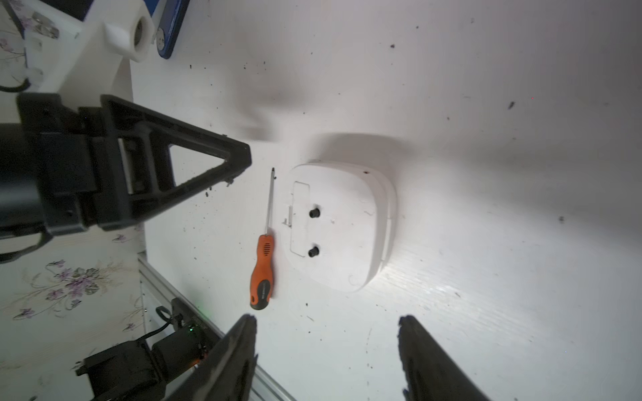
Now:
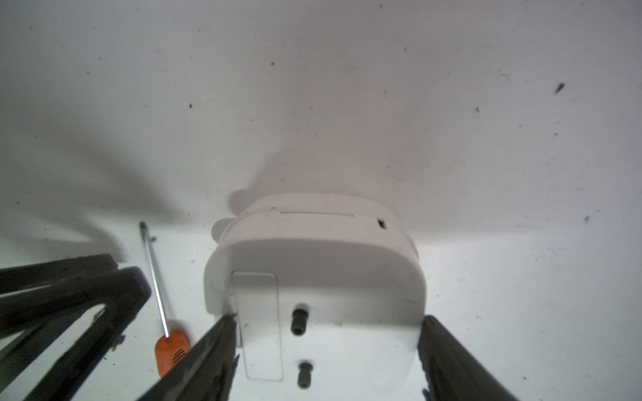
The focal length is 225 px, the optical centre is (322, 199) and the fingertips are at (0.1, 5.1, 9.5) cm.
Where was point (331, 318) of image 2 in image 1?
[330, 217]
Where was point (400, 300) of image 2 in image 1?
[363, 211]
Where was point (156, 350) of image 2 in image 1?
[259, 238]
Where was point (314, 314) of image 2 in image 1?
[323, 213]
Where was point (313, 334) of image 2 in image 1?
[321, 226]
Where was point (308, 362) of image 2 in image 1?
[317, 247]
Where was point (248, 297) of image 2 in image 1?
[298, 196]
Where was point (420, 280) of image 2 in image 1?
[374, 201]
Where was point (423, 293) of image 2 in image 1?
[375, 210]
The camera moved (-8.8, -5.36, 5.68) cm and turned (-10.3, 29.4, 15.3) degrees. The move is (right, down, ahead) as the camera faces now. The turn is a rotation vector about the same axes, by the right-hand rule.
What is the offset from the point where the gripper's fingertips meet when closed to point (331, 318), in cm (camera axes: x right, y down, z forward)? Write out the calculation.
In image 1: (330, 217)
Lens distortion: small
Corrected for the turn = (330, 217) rotated by (10.3, -29.4, -15.3) degrees = (206, 190)
Shift in y = 190 - 318 = -128 px
Pixels from centre = 190 - 199 = -9 px
Depth = (focal length · move down - pixels from centre · move ahead) / shift = (225 · (-5.36) - (-9) · 5.68) / (-128) = (-1206 - (-51.12)) / (-128) = -1154.88 / (-128) = 9.0 cm
Right of the camera ≈ 0.4 cm
Down from the camera ≈ 4.5 cm
Offset = (right, down, depth) - fingertips = (0.4, 4.5, 9.0) - (0.1, 5.1, 9.5) = (0.3, -0.6, -0.5) cm
Between the fingers? yes
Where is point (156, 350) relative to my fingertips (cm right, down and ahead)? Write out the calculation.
In image 1: (259, 238)
Lens distortion: small
Corrected for the turn = (259, 238) rotated by (10.3, -29.4, -15.3) degrees = (116, 241)
Shift in y = 241 - 350 = -109 px
Pixels from centre = 241 - 199 = 42 px
Depth = (focal length · move down - pixels from centre · move ahead) / shift = (225 · (-5.36) - 42 · 5.68) / (-109) = (-1206 - 238.56) / (-109) = -1444.56 / (-109) = 13.3 cm
Right of the camera ≈ -9.9 cm
Down from the camera ≈ 8.3 cm
Offset = (right, down, depth) - fingertips = (-9.9, 8.3, 13.3) - (0.1, 5.1, 9.5) = (-10.0, 3.2, 3.8) cm
Between the fingers? no
